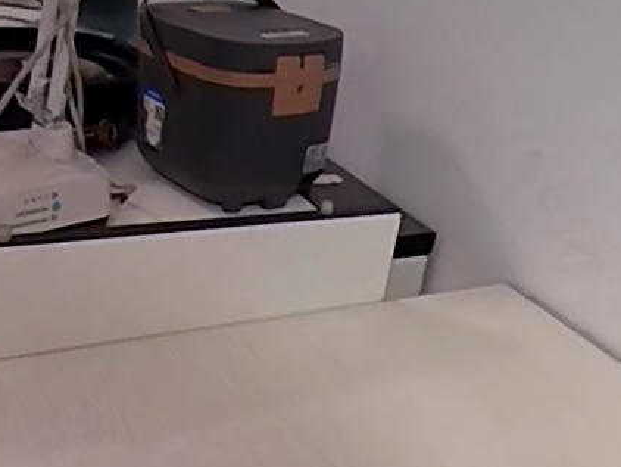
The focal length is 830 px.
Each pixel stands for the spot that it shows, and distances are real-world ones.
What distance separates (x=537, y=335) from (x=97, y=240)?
1.247 ft

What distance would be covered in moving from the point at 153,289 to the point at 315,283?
140 mm

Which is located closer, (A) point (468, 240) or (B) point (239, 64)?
(B) point (239, 64)

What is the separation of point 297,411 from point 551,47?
417 mm

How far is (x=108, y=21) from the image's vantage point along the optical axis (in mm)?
1316

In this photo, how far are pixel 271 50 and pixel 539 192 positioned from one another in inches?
11.43

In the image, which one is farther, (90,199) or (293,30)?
(293,30)

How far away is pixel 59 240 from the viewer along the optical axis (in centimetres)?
56.7

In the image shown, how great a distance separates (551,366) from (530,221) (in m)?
0.173

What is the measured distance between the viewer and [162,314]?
63.2cm

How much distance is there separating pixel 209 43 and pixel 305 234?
10.14 inches

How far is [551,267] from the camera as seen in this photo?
0.791 m

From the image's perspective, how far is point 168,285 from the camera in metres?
0.622

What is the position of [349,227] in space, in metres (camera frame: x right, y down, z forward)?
(0.032, -0.005, 0.680)

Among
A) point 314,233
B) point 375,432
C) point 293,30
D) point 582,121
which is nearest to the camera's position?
point 375,432

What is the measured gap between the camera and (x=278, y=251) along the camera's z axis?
0.658 m

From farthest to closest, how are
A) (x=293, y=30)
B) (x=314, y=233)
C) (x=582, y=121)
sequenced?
1. (x=293, y=30)
2. (x=582, y=121)
3. (x=314, y=233)

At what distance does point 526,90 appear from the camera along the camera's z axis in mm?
788

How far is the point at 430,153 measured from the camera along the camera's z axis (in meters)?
0.937

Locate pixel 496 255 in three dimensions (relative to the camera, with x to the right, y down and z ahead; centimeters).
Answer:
(19.0, 2.2, 85.6)

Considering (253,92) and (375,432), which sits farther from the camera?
(253,92)

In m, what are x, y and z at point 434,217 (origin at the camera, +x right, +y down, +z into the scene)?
(0.139, -0.018, 0.936)

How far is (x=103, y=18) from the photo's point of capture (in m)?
1.313
